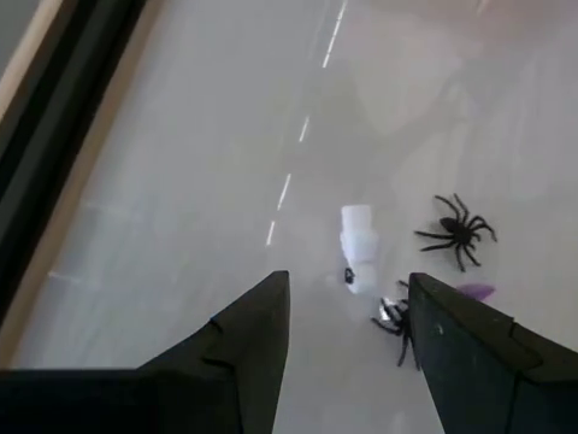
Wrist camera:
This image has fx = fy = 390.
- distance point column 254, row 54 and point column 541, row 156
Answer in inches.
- 5.6 in
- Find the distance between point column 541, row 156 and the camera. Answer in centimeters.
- 17.6 cm
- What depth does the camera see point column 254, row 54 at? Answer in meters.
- 0.180 m
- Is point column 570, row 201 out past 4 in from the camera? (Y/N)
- Y
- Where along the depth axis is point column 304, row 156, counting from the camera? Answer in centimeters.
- 17.0 cm
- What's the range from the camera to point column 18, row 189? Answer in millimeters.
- 149 mm
